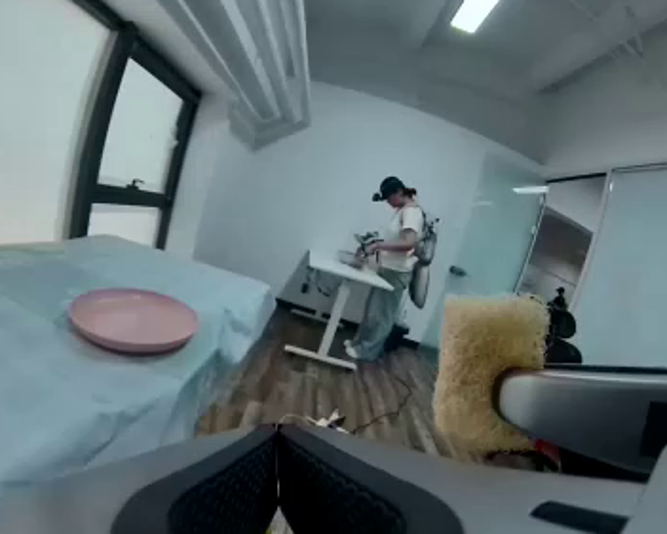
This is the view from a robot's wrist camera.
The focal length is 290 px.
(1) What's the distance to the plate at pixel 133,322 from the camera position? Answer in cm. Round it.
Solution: The camera is 47 cm from the plate at pixel 133,322.
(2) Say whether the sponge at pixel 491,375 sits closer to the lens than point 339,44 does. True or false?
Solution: True.
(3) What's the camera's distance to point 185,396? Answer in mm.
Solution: 388 mm, roughly.
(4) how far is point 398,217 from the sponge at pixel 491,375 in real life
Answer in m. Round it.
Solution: Straight line: 2.33 m.
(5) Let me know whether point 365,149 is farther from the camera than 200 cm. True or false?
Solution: True.
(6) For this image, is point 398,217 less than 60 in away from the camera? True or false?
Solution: False.
